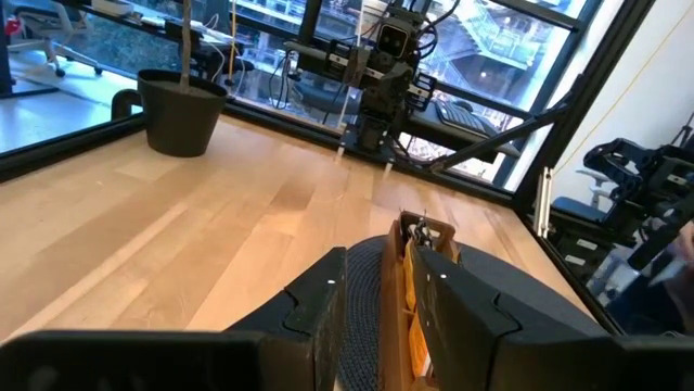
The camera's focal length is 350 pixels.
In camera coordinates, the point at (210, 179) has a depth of 47 cm.
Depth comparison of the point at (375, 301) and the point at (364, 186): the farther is the point at (364, 186).
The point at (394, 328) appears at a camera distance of 31 cm.
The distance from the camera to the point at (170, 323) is 27 cm.
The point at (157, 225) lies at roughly 36 cm from the camera.
